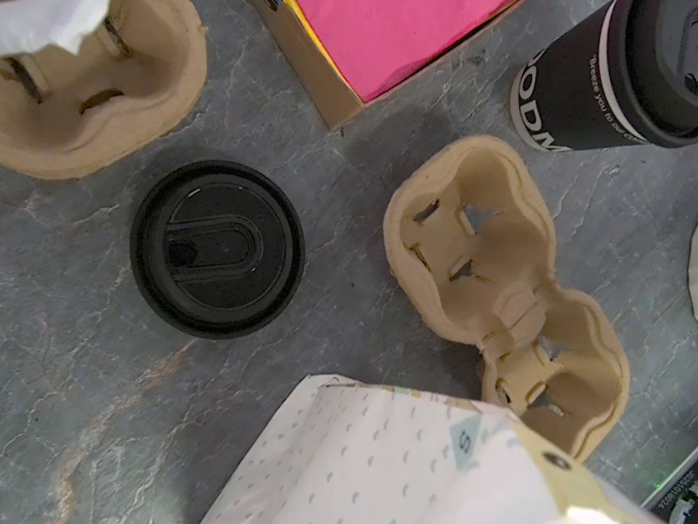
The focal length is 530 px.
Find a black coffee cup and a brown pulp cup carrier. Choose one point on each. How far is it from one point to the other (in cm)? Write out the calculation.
Black coffee cup: at (645, 71), depth ~ 26.1 cm
Brown pulp cup carrier: at (471, 240), depth ~ 34.2 cm
Gap in the image plane ~ 10.0 cm
Depth gap = 34.2 - 26.1 = 8.1 cm
Total distance = sqrt(gap in the image plane**2 + depth gap**2) = sqrt(10.0**2 + 8.1**2) = 12.9 cm
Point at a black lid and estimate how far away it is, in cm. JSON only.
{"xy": [218, 237], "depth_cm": 27.3}
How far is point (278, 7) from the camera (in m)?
0.269
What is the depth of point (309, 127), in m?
0.319
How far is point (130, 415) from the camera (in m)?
0.290
